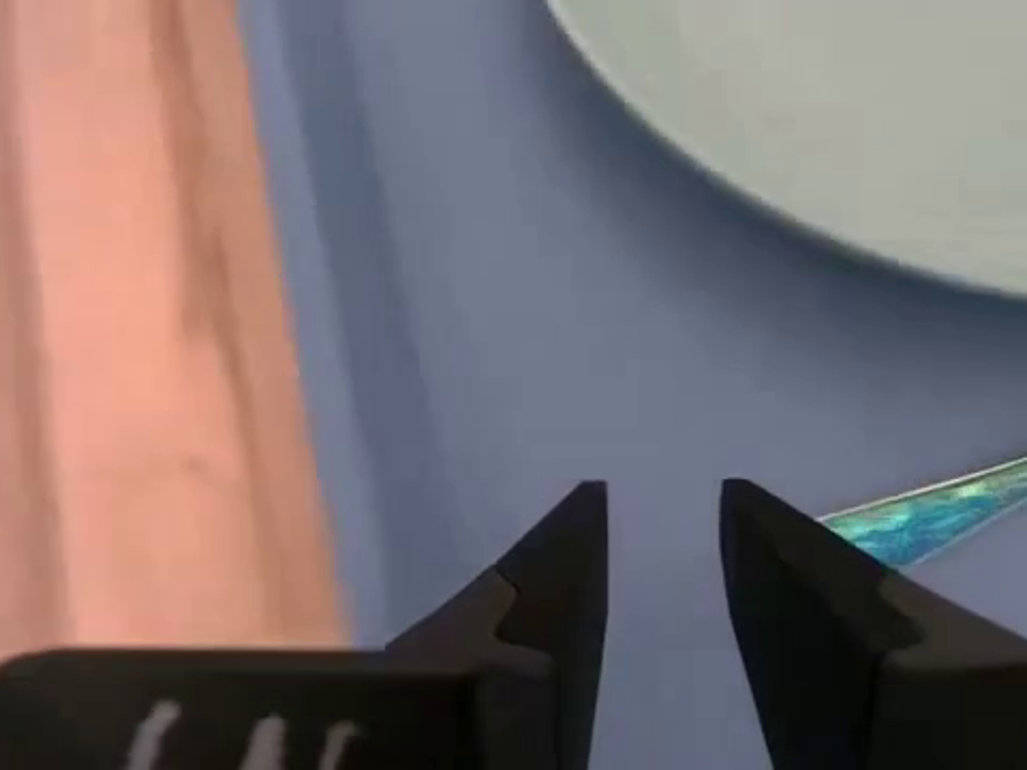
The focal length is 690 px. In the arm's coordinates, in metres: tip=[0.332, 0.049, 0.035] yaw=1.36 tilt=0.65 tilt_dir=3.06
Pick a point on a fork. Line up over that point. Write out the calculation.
Fork: at (912, 525)
Spot straight below the gripper: (662, 527)
Gap right in the picture ≈ 0.052 m
Gap up in the picture ≈ 0.000 m
Picture right, in the arm's axes = (cos(yaw), sin(yaw)) = (cos(1.36), sin(1.36)) = (0.209, 0.978)
Picture up, in the arm's axes = (-sin(yaw), cos(yaw)) = (-0.978, 0.209)
Move = gap right × picture right + gap up × picture up = 0.052 × (0.209, 0.978) + 0.000 × (-0.978, 0.209) = (0.011, 0.051) m
Goal = tip + move = (0.332, 0.049) + (0.011, 0.051) = (0.343, 0.100) m
Length of the move = √(0.011² + 0.051²) = 0.052 m
Lined up before the move (within 0.02 m)? 0.052 ≥ 0.02, so no
